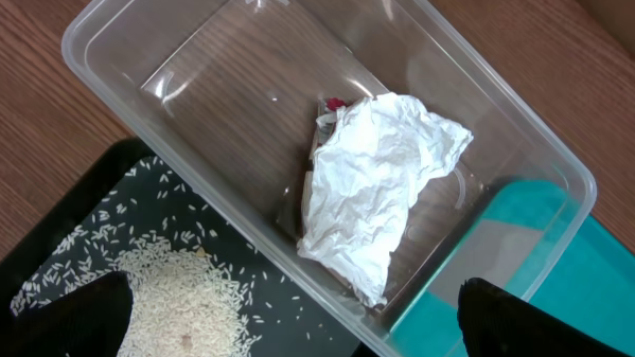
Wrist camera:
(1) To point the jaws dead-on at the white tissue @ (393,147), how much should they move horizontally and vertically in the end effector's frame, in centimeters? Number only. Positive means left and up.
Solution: (-7.8, -3.3)
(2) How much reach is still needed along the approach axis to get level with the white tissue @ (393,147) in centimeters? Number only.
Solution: 18.5
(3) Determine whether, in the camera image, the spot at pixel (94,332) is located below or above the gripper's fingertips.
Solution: below
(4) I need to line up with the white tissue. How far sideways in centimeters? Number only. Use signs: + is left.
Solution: -7.8
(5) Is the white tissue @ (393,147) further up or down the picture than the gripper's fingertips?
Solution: up
